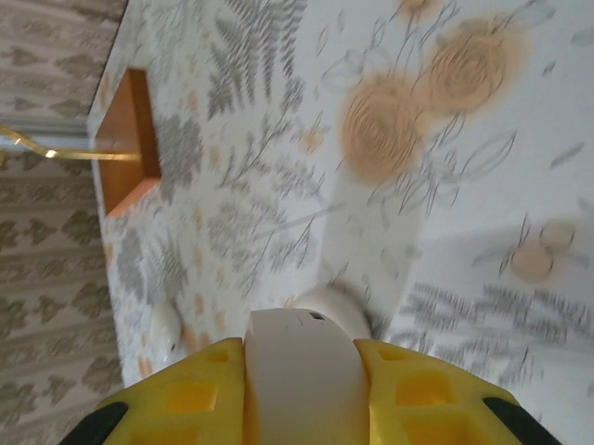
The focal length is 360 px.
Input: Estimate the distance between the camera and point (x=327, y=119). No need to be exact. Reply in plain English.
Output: Approximately 178 mm.
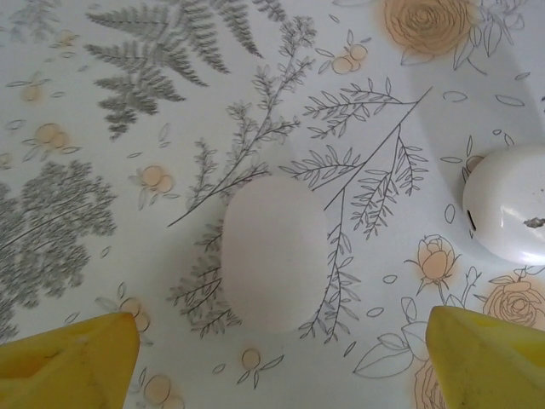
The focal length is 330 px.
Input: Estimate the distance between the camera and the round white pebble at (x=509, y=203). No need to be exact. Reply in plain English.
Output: Approximately 126 mm.
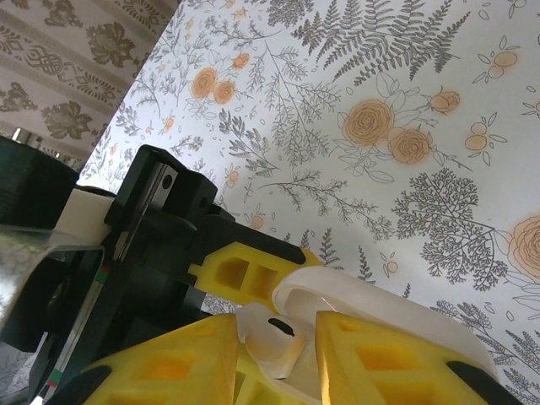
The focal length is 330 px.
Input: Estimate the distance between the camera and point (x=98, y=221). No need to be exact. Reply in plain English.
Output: Approximately 117 mm.
